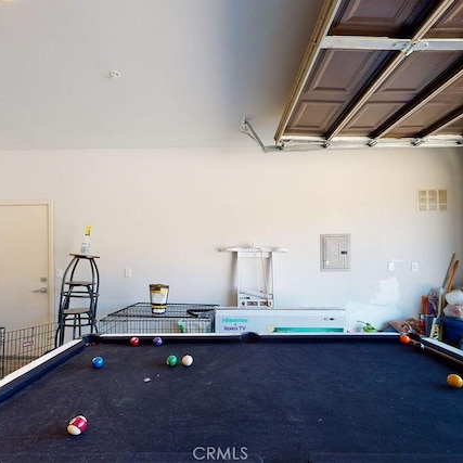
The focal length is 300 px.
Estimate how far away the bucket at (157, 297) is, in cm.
321.9
